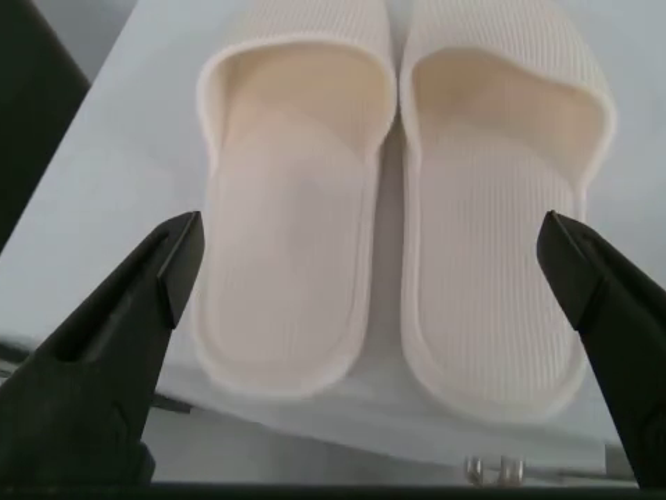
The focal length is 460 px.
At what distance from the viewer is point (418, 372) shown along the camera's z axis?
0.21 m

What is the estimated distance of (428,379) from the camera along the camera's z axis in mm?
206

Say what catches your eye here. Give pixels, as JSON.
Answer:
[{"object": "cream slippers", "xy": [301, 278]}]

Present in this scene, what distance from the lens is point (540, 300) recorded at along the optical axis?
21.1 cm

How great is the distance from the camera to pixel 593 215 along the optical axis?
0.809ft

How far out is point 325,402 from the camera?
20.9 centimetres
